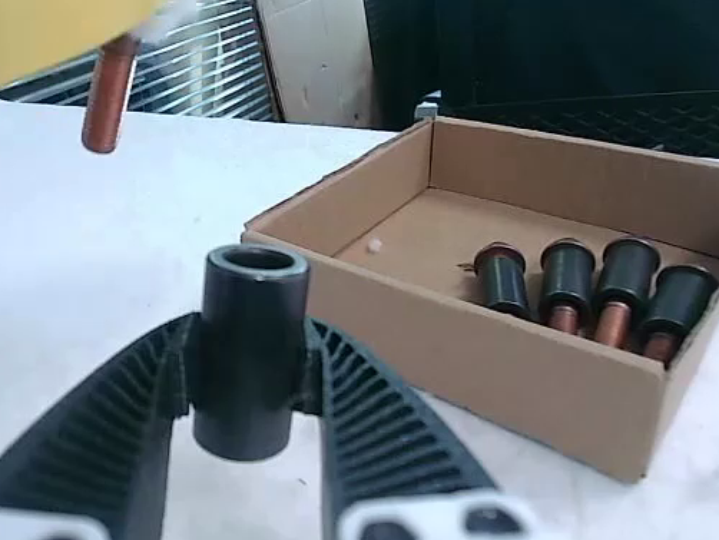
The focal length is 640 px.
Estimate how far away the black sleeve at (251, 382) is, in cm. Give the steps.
Physical size ≈ 4.3 cm
Edges: (243, 462), (265, 247)
Size in the image = sqrt((265 - 243)^2 + (462 - 247)^2) = 216 px
Depth = focal length * physical size / size in the image = 640 * 4.3 / 216 = 12.7 cm
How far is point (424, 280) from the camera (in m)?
0.33
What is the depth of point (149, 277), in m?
0.35
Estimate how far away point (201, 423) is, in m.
0.13
